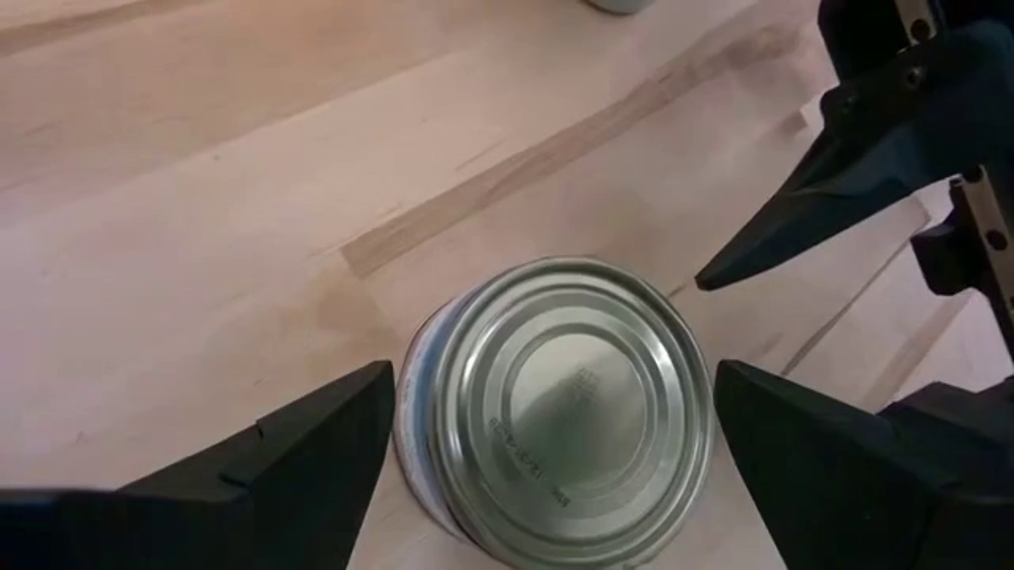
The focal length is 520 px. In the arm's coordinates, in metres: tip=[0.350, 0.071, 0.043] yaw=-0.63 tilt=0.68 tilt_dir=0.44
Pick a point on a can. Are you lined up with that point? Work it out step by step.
Can: at (553, 407)
Spot straight below the gripper: (531, 383)
Gap right in the image ≈ 0.006 m
Gap up in the image ≈ -0.006 m
Image right, in the arm's axes = (cos(yaw), sin(yaw)) = (cos(-0.63), sin(-0.63)) = (0.808, -0.589)
Image up, in the arm's axes = (-sin(yaw), cos(yaw)) = (0.589, 0.808)
Move = gap right * image right + gap up * image up = 0.006 * (0.808, -0.589) + (-0.006) * (0.589, 0.808) = (0.001, -0.008) m
Goal = tip + move = (0.350, 0.071) + (0.001, -0.008) = (0.351, 0.063) m
Distance to move = sqrt(0.001^2 + (-0.008)^2) = 0.008 m
Lined up (within 0.02 m)? 0.008 < 0.02, so yes
